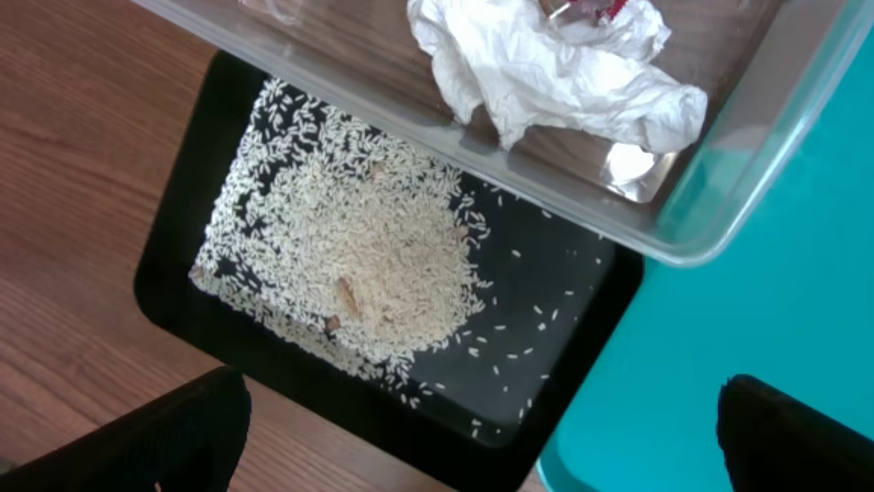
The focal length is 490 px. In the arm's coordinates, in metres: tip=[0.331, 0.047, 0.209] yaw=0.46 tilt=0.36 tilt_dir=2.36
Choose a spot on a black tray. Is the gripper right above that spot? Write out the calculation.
Black tray: at (486, 462)
Spot straight below the gripper: (527, 235)
Gap right in the picture ≈ -0.024 m
Gap up in the picture ≈ -0.151 m
Picture right, in the arm's axes = (cos(yaw), sin(yaw)) = (cos(0.46), sin(0.46)) = (0.896, 0.444)
Picture up, in the arm's axes = (-sin(yaw), cos(yaw)) = (-0.444, 0.896)
Move = gap right · picture right + gap up · picture up = -0.024 · (0.896, 0.444) + (-0.151) · (-0.444, 0.896) = (0.046, -0.146) m
New position = tip + move = (0.331, 0.047) + (0.046, -0.146) = (0.377, -0.099) m
Distance to move = √(0.046² + (-0.146)²) = 0.153 m
Lined up (within 0.02 m)? 0.153 ≥ 0.02, so no
